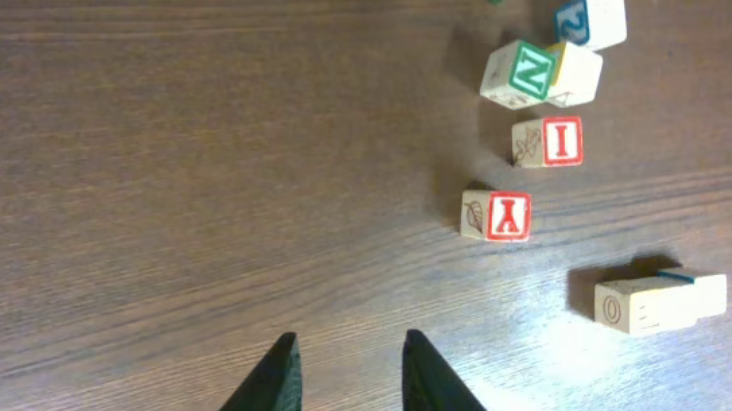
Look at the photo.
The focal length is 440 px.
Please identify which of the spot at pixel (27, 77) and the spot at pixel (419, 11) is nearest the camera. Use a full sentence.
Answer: Of the spot at pixel (27, 77) and the spot at pixel (419, 11), the one in front from the camera's view is the spot at pixel (27, 77).
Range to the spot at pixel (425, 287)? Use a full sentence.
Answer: The camera sees the spot at pixel (425, 287) at a depth of 28.7 cm.
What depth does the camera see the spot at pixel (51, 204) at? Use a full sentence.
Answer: The spot at pixel (51, 204) is at a depth of 21.9 cm.
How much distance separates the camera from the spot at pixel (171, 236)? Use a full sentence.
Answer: The depth at the spot at pixel (171, 236) is 23.8 cm.
